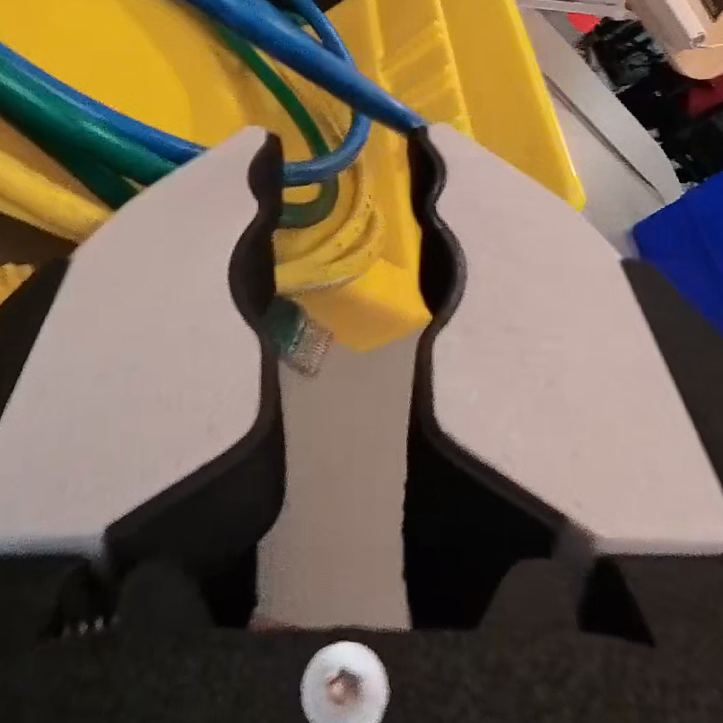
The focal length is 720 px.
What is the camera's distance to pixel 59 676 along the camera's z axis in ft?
0.18

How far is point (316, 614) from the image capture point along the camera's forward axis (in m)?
0.21

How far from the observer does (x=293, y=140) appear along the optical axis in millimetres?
261

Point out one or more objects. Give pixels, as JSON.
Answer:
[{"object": "green plug", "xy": [299, 339]}]

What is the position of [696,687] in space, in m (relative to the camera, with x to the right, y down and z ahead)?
(0.023, 0.021, 0.056)

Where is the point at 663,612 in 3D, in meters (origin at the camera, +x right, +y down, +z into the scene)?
(0.024, 0.018, 0.064)

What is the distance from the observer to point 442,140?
113mm

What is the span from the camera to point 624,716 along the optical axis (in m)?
0.06

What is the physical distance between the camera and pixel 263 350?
82mm

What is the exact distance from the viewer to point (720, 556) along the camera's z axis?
0.07 meters

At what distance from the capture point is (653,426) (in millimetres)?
76
